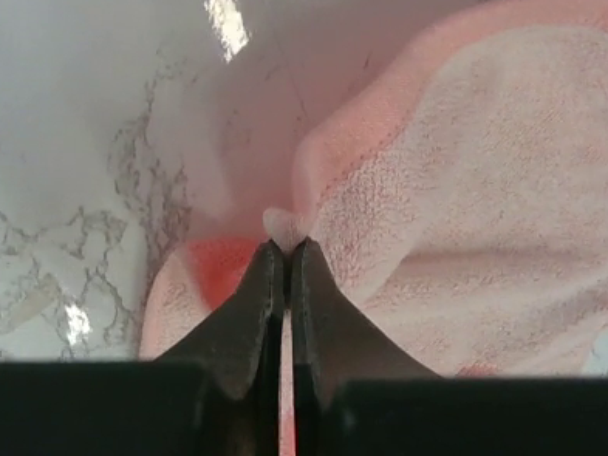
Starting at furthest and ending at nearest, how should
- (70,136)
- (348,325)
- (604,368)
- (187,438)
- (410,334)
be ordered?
1. (604,368)
2. (410,334)
3. (70,136)
4. (348,325)
5. (187,438)

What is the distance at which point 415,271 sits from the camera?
0.814 ft

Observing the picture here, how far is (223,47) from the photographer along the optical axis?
0.630 feet

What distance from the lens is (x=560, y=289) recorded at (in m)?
0.291

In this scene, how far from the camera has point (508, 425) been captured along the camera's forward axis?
0.109ft

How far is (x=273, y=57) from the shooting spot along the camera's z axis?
0.656 ft

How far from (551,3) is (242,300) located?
0.153 meters

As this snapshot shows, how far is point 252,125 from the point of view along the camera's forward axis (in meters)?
0.207

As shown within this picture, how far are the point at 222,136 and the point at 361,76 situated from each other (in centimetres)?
5.5

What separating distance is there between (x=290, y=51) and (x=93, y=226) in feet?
0.288

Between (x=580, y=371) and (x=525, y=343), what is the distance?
0.198 ft

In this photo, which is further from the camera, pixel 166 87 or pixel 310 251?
pixel 166 87

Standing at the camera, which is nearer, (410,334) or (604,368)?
(410,334)

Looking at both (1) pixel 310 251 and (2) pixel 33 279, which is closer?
(1) pixel 310 251

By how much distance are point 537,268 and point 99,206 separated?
0.193 meters

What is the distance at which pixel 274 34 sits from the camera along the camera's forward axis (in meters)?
0.197

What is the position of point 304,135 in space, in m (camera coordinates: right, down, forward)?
(0.000, -0.033, 0.216)

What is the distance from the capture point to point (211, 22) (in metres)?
0.188

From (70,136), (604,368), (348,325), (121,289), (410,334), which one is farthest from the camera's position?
(604,368)

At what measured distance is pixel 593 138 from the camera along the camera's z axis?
0.814ft

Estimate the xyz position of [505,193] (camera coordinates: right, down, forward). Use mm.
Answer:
(84, -14, 254)

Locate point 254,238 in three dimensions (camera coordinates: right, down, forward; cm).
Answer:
(-1.8, 0.4, 22.6)

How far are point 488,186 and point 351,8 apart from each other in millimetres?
94
